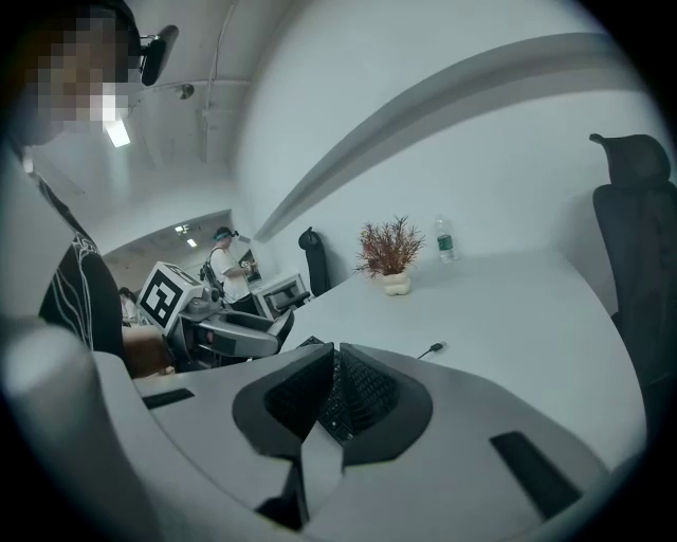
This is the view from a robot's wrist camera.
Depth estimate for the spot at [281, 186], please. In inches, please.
49.4

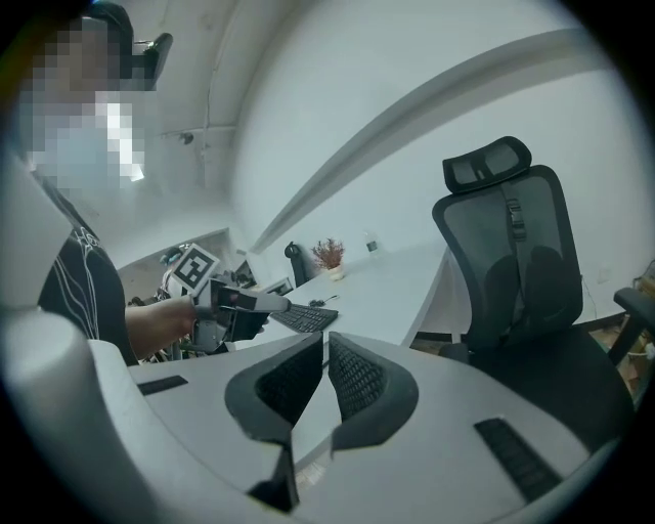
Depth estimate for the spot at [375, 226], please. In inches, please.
40.3

